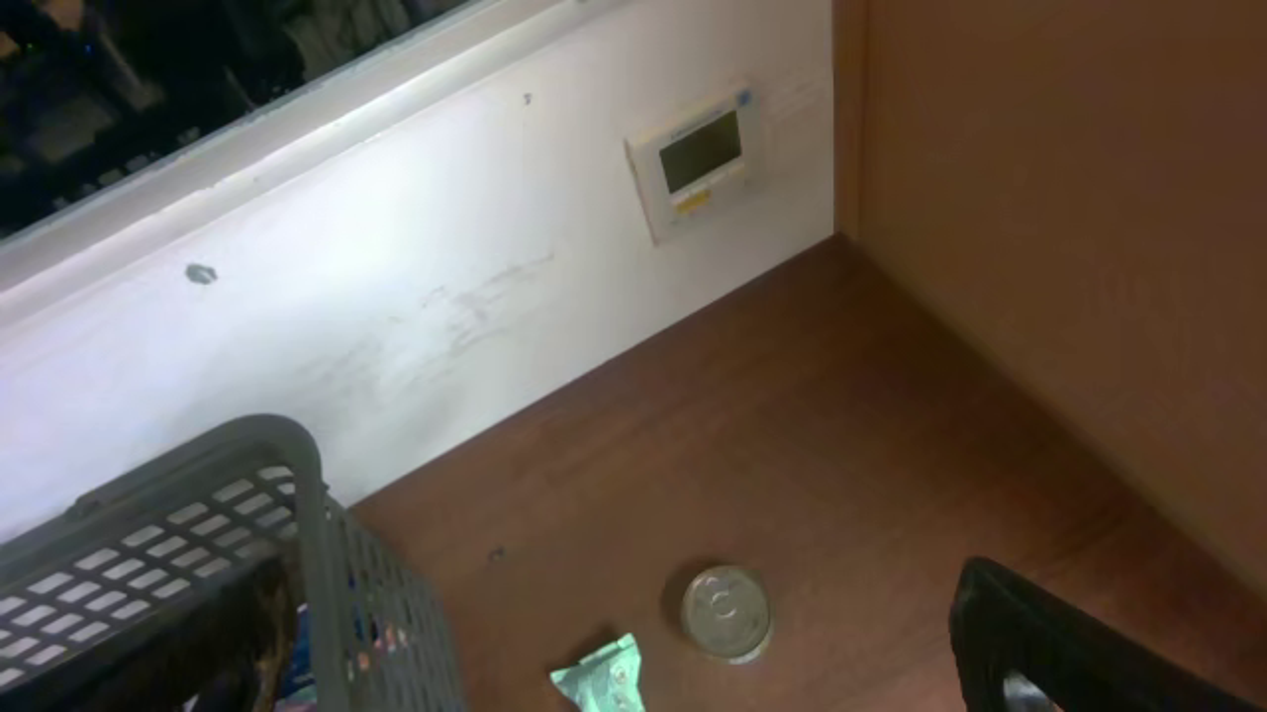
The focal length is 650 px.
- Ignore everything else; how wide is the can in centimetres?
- Somewhere near 7.4 centimetres.
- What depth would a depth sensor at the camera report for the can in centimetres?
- I'd estimate 53.3 centimetres.
